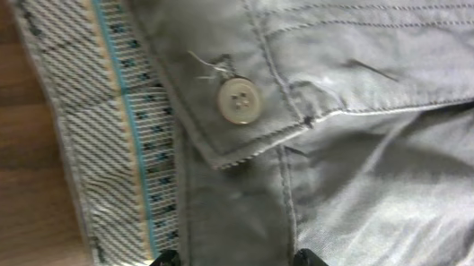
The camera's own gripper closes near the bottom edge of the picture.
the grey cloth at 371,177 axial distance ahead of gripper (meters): 0.035
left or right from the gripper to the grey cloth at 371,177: right
